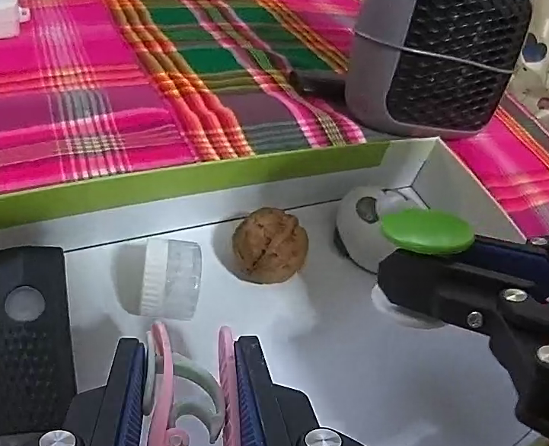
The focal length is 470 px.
point x=145, y=165 camera depth	215 mm
point x=536, y=262 range from camera	139 mm
point x=152, y=425 depth from viewpoint	100 mm
point x=80, y=322 z distance from camera	150 mm
point x=104, y=348 depth from viewpoint	147 mm
distance from point x=103, y=261 to point x=104, y=348	37 mm
point x=145, y=165 to point x=126, y=409 straight line	147 mm
depth to point x=126, y=409	87 mm
